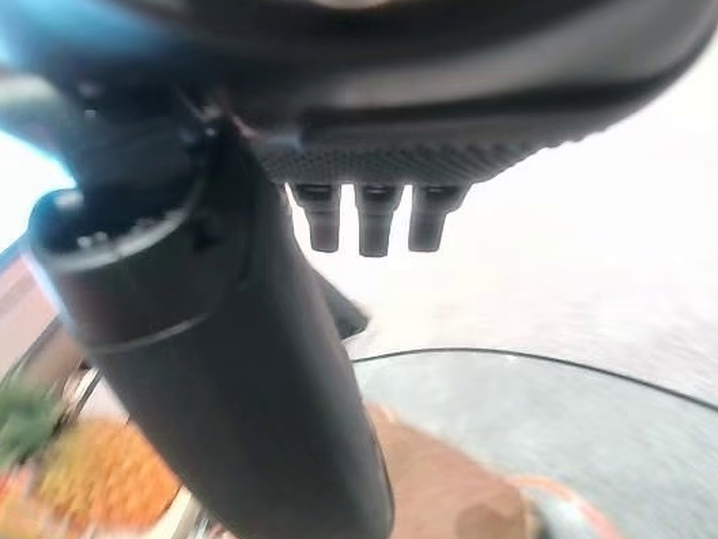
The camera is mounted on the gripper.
Input: Please tell me whether the spot at pixel (680, 513) or the spot at pixel (461, 430) is farther from the camera.
1) the spot at pixel (680, 513) 2) the spot at pixel (461, 430)
Output: 2
Input: Tell me whether the spot at pixel (570, 362) is closer to the camera than the spot at pixel (316, 516).
1) No 2) Yes
Output: 1
Input: Which is nearest the camera out of the spot at pixel (619, 45) and the spot at pixel (652, 517)?
1) the spot at pixel (619, 45) 2) the spot at pixel (652, 517)
Output: 1
